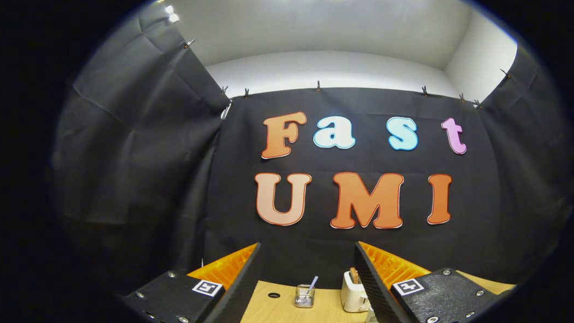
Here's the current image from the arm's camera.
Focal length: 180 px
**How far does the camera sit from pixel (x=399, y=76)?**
1.535 metres

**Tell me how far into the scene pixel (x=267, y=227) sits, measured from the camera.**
0.806 metres

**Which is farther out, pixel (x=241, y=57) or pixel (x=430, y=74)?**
pixel (x=241, y=57)

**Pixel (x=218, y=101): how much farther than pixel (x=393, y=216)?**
0.513 metres

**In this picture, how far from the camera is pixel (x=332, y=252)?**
0.678 metres

